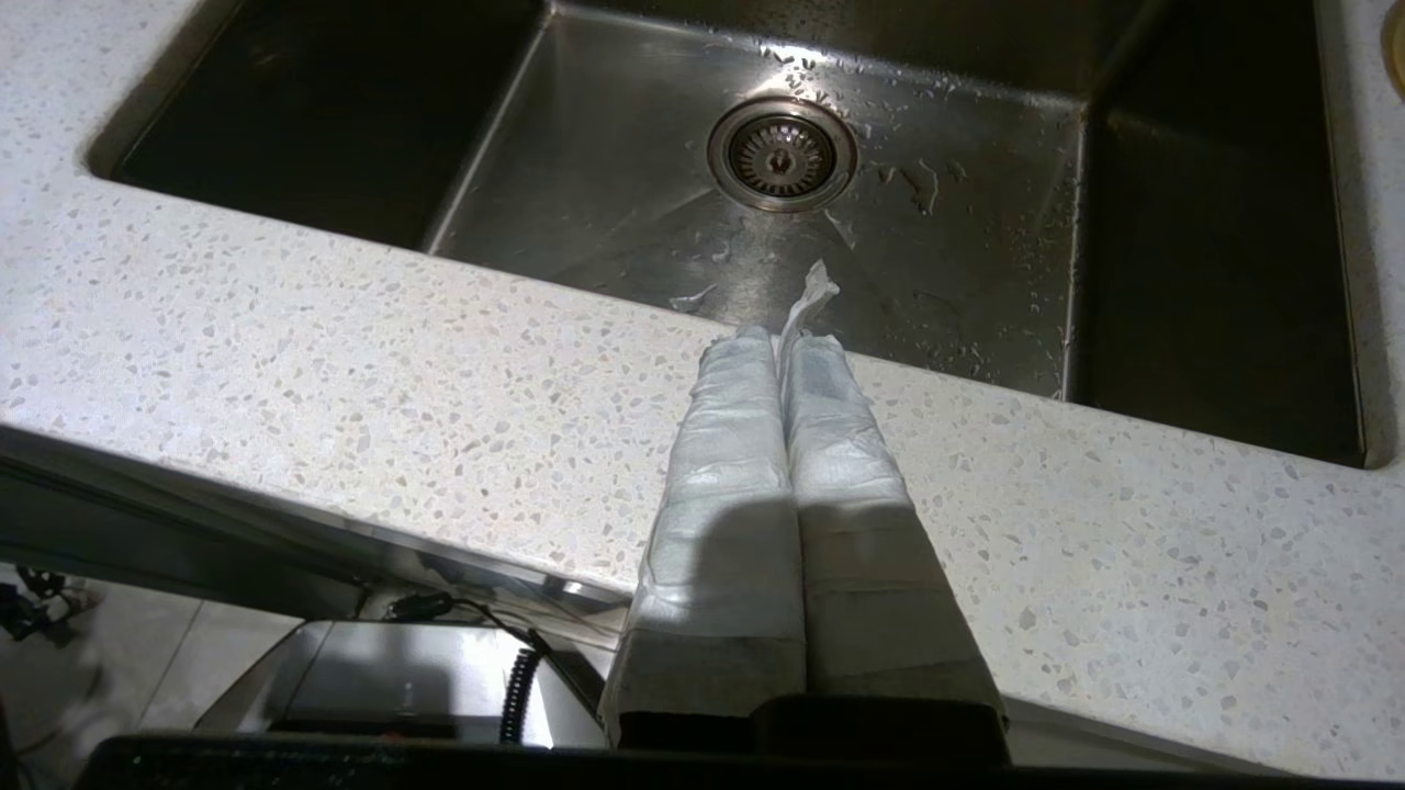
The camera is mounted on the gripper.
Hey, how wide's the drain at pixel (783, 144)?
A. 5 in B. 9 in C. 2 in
A

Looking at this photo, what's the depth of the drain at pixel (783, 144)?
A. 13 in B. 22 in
B

